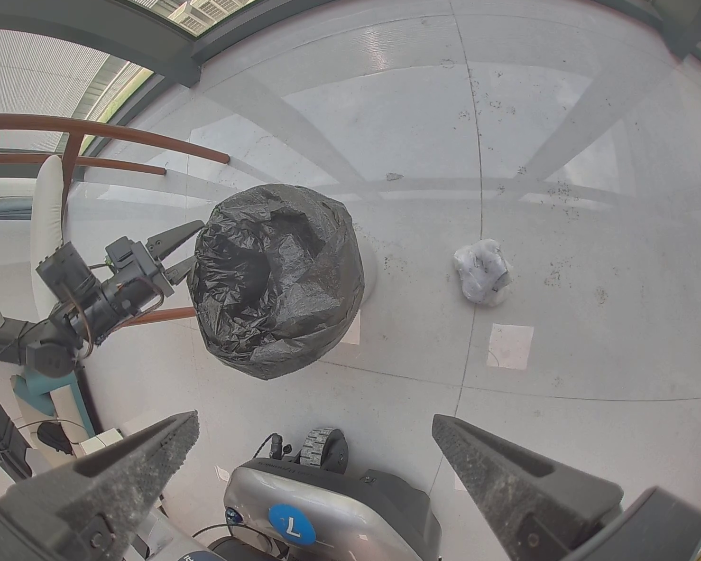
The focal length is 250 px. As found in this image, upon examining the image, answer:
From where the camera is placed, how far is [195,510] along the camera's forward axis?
3.103ft

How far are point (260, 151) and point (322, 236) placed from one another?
0.452 metres

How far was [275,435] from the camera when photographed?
0.509 meters

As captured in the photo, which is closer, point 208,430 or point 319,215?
point 319,215

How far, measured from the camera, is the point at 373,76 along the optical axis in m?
0.445

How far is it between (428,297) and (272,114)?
566mm

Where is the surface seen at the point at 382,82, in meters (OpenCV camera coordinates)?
(0.077, -0.415, 0.441)

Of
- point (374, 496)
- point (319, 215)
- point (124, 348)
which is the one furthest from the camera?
point (124, 348)

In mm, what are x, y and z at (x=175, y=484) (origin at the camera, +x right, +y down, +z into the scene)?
(-1062, 1269, 977)

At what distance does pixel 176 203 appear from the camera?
674 mm

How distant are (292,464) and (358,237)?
1.569 feet

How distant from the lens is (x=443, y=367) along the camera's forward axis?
1.494ft

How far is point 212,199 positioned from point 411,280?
0.577m

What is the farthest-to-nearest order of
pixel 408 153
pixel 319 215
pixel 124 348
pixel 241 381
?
1. pixel 124 348
2. pixel 241 381
3. pixel 408 153
4. pixel 319 215

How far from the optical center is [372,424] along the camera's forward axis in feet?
1.684

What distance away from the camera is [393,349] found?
1.599ft

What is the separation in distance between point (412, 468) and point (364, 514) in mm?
240

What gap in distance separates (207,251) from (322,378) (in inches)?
15.21

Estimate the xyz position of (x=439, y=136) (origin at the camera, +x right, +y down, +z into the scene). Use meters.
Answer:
(0.173, -0.271, 0.422)

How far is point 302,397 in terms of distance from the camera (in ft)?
1.876

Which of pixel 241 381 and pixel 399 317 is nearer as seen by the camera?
pixel 399 317

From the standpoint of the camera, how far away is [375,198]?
0.474 m

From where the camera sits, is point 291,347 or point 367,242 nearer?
point 291,347
